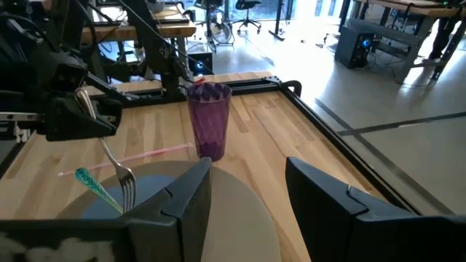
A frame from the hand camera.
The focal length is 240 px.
From the camera's view, which side of the purple ribbed cup @ 207,94 should I push, right or left, to slide it toward the teal-handled utensil @ 83,175?
Answer:
Right
Would a coin placed midway between the purple ribbed cup @ 207,94 and the fork @ 128,177 be on the right of the fork @ 128,177 in the photo?
Answer:
Yes
Dragging the fork @ 128,177 to the left in the image: toward the centre or away from the centre?
Answer:
Away from the centre
